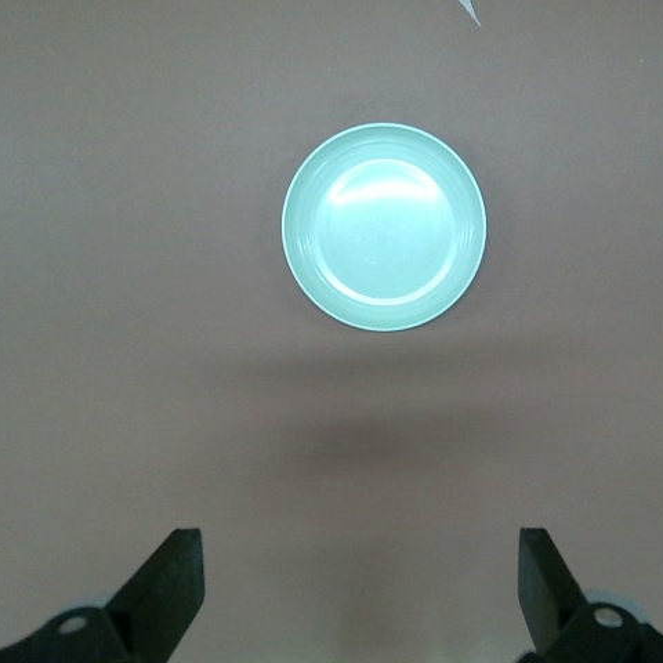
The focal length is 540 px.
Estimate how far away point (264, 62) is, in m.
0.509
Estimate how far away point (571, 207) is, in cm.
53.8
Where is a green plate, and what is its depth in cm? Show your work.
Pixel: (384, 221)
Edge pixels: (311, 299), (456, 154)
Apparent size = √((456 − 311)² + (299 − 154)²) = 205 px
Real size ≈ 19.7 cm
Distance from the camera = focal length × real size ÷ apparent size = 540 × 19.7 ÷ 205 = 51.9 cm
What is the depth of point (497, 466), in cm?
58.8
